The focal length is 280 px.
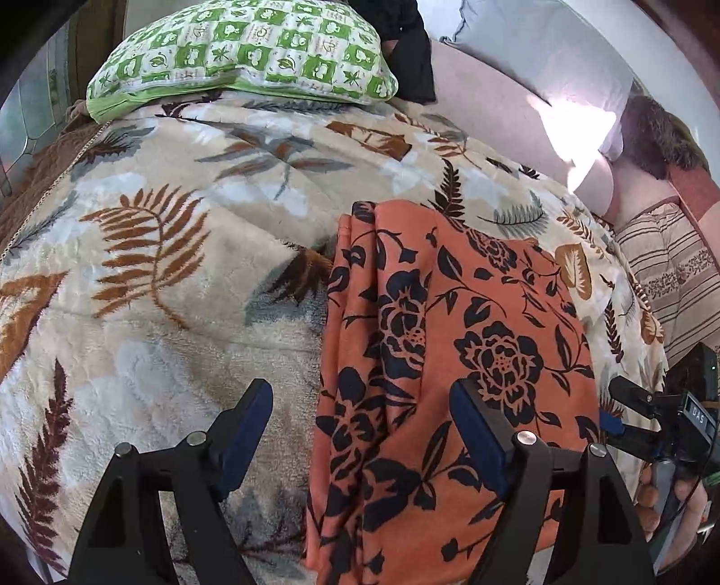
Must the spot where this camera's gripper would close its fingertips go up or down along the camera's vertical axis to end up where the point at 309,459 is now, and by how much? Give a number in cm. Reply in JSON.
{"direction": "down", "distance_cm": 4.9}

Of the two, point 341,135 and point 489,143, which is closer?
point 341,135

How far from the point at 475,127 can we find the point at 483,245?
0.397 m

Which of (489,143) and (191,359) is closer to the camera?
(191,359)

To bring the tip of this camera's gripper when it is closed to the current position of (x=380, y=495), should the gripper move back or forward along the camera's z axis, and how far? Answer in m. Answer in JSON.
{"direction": "back", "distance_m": 0.033}

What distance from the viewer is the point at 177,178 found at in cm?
21.0

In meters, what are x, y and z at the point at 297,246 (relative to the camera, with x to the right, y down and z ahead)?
(-0.045, -0.046, 0.195)

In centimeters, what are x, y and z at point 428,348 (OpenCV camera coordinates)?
(3.7, 2.0, 14.3)

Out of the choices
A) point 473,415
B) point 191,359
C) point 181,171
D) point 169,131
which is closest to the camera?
point 473,415

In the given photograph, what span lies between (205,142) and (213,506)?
344mm

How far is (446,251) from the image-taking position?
188 millimetres

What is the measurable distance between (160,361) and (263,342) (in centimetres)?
6.6

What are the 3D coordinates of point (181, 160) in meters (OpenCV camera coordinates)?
(-0.195, -0.164, 0.224)

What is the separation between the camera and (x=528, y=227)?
1.202ft

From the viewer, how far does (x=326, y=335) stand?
0.521 ft

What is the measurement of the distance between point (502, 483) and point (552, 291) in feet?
0.760

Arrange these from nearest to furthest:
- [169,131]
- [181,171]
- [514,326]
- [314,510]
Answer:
[314,510]
[514,326]
[181,171]
[169,131]

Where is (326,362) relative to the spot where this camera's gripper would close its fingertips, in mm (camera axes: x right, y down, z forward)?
(-17, -6, 19)

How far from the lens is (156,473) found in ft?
0.174

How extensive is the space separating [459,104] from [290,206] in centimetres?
44.1

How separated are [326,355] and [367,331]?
0.027 m

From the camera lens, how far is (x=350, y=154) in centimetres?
29.1

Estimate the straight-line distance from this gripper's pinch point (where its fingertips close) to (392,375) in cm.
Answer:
1.7

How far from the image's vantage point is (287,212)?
0.225 m

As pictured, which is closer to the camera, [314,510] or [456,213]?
[314,510]

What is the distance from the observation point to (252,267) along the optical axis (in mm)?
184

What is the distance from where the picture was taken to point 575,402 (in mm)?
156
